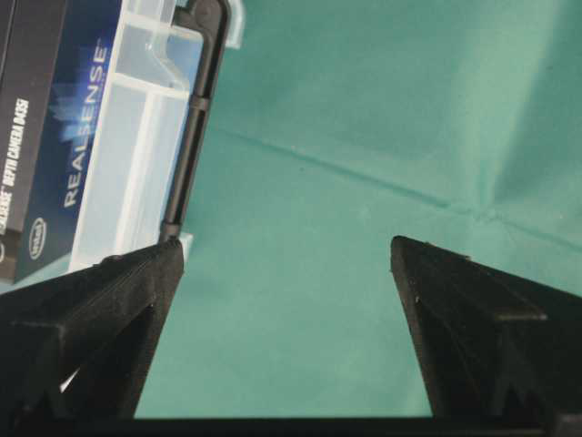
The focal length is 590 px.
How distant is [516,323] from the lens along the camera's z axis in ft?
0.297

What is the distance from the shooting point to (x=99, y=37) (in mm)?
278

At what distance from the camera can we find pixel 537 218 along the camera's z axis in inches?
14.31

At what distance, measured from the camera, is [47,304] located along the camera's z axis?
0.334 ft

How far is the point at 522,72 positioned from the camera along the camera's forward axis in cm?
34.7

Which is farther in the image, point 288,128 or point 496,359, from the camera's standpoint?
point 288,128

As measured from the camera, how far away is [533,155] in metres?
0.356

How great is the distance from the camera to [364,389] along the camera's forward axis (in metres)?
0.400

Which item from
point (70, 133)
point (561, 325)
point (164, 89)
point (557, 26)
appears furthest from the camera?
point (557, 26)

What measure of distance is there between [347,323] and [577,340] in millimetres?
313

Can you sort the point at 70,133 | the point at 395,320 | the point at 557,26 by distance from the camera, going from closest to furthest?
1. the point at 70,133
2. the point at 557,26
3. the point at 395,320

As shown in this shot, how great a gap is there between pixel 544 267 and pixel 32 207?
29.5cm

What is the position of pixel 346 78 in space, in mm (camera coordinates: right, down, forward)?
(36, -90, 359)

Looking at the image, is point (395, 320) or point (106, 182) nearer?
point (106, 182)

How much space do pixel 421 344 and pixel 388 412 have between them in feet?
0.940

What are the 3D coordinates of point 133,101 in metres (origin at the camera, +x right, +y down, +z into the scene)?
(-0.053, -0.043, 0.205)

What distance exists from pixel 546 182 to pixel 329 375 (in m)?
0.186

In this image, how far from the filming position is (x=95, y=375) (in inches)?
4.84

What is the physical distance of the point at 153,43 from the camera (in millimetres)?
202

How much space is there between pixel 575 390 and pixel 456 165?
29.9 centimetres

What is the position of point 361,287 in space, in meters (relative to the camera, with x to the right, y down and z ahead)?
(0.048, 0.039, 0.386)

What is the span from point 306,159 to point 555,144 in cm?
14.9
